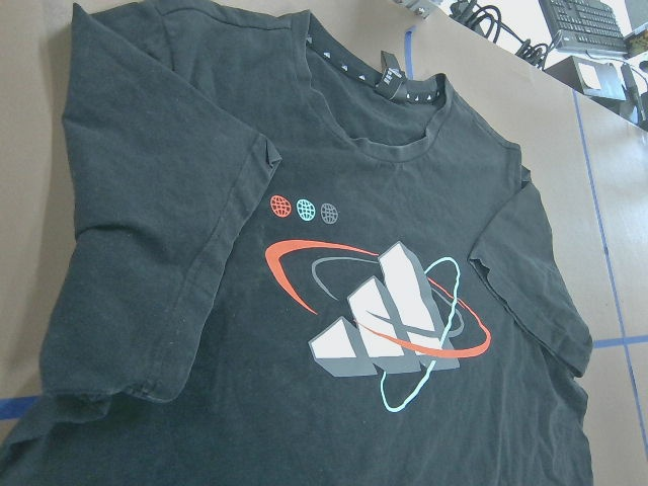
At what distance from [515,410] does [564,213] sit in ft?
0.986

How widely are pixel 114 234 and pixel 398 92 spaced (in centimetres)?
31.4

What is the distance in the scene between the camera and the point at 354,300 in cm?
37.7

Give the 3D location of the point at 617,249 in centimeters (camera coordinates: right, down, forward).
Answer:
(44.7, 0.6, 71.8)

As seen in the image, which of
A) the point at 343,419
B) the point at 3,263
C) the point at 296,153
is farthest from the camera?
the point at 296,153

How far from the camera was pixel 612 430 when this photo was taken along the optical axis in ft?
1.910

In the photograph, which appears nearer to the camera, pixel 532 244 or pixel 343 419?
pixel 343 419

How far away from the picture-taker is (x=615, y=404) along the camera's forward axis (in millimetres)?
604

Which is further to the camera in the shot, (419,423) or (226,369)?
(419,423)

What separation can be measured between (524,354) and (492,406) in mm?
82

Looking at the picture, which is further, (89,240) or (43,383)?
(89,240)

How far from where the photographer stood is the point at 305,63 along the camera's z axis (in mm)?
395

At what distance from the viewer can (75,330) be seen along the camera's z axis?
0.225 m

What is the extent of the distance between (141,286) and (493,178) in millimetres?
423

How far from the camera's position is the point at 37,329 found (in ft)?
0.803

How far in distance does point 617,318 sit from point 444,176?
0.383m

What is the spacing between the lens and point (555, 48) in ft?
3.236

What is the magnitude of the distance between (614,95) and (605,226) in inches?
15.96

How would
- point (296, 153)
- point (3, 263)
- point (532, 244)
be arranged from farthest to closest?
1. point (532, 244)
2. point (296, 153)
3. point (3, 263)

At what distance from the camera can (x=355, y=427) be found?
350 millimetres

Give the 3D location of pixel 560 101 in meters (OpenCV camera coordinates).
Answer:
(0.359, -0.219, 0.715)

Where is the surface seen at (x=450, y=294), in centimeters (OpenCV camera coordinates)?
(12.0, 4.6, 45.2)

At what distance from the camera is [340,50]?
0.428 metres
